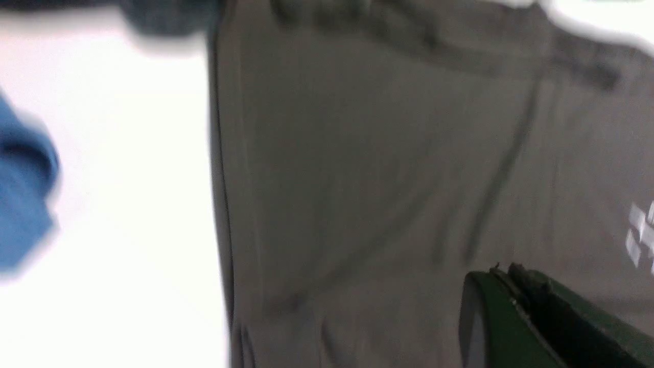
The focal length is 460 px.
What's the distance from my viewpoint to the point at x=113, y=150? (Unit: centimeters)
38.2

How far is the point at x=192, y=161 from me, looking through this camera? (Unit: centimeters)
39.8

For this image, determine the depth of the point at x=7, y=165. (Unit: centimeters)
32.2

